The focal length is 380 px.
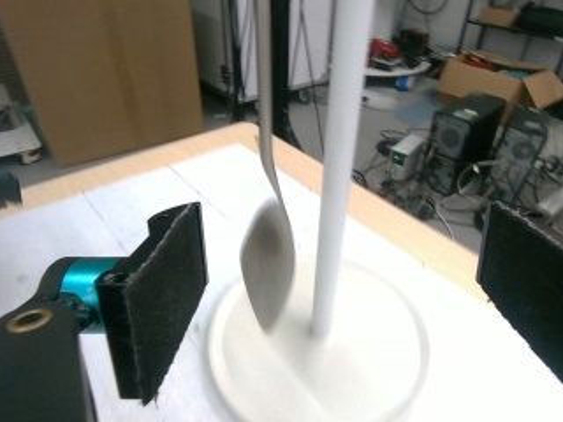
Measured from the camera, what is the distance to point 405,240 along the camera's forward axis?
0.480 m

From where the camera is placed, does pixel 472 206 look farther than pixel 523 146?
Yes

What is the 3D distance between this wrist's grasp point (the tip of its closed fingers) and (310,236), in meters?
0.371

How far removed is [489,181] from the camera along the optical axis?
1647 mm

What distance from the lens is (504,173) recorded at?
157.6 centimetres

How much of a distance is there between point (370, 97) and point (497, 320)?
2.656 meters

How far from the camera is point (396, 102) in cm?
274.2

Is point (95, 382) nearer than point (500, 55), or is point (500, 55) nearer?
point (95, 382)

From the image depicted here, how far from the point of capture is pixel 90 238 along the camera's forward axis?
48.0 centimetres

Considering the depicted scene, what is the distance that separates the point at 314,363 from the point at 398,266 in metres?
0.168

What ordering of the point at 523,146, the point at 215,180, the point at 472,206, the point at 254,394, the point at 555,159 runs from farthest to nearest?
1. the point at 555,159
2. the point at 472,206
3. the point at 523,146
4. the point at 215,180
5. the point at 254,394

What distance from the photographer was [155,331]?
0.075m

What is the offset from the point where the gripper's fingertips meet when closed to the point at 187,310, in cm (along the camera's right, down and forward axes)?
(-3.7, 1.7, -2.1)

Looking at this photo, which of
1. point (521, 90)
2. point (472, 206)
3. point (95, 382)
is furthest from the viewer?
point (521, 90)

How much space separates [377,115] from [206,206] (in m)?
2.274

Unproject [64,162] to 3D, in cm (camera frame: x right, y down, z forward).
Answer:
(-108.2, -24.2, 196.4)

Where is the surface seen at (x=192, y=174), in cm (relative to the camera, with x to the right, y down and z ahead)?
(-13.6, -5.6, 59.8)

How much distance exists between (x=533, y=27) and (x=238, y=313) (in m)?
3.027

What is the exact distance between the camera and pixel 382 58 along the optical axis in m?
2.924

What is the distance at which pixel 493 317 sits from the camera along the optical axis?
37.9 centimetres

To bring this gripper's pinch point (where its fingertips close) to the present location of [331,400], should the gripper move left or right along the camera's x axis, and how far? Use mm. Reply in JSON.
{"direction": "right", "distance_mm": 25}

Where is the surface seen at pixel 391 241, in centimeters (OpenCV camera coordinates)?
(14.0, 3.9, 47.7)

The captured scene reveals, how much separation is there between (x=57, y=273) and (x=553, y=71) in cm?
296.2

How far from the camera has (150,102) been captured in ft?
6.606

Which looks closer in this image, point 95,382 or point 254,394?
point 254,394

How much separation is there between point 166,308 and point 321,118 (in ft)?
8.244

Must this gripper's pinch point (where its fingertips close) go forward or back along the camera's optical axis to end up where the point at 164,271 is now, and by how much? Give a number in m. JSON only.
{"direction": "back", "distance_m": 0.033}
